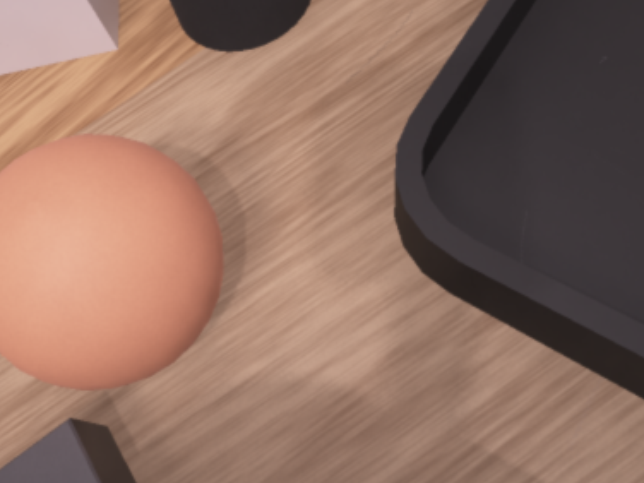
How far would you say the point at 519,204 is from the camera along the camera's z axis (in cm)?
15.3

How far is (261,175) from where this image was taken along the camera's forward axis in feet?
0.55

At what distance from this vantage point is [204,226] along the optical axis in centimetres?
12.3

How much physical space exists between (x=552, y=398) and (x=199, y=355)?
3.18 inches

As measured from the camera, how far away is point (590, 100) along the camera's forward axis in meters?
0.16

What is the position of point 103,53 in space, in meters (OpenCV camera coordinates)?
(-0.073, -0.063, 0.191)

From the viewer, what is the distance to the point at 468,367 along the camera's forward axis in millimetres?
143

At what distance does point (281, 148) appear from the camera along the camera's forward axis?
17.0 centimetres

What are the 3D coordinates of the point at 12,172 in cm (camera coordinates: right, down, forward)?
(-6.1, -1.4, 11.2)

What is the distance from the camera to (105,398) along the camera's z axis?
148mm

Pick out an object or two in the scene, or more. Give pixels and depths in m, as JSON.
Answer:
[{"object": "ball", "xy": [93, 262], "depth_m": 0.104}]

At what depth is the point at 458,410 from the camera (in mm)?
140
